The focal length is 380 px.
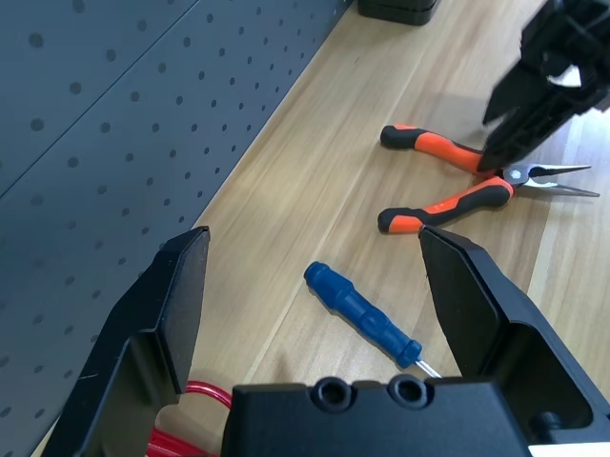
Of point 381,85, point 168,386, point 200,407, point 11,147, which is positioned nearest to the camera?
point 168,386

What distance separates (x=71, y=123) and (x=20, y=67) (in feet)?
0.104

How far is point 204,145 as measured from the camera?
274 millimetres

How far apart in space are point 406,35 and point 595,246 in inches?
10.60

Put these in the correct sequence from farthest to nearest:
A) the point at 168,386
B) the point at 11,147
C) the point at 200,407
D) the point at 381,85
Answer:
the point at 381,85, the point at 200,407, the point at 11,147, the point at 168,386

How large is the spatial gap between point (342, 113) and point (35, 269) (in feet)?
0.868

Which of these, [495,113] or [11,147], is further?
[495,113]

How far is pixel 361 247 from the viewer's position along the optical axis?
0.282 m

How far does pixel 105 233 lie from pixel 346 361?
6.63 inches

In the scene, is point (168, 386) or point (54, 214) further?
point (54, 214)

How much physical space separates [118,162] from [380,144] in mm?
208

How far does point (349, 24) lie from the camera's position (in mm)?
408

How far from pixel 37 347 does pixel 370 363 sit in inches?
7.62

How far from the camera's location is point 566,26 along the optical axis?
206 mm

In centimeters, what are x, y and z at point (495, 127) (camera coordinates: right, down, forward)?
(16.3, -8.9, 31.8)

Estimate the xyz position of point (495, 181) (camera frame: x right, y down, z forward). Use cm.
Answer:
(13.6, -3.6, 26.6)

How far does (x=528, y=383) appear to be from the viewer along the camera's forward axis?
0.081 m

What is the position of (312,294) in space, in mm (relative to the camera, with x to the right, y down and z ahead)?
(6, 45, 269)

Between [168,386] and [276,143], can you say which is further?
[276,143]

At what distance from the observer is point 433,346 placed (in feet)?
0.787

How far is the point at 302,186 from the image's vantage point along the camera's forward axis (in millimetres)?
312

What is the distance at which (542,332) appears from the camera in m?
0.078

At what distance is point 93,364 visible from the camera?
0.071 meters
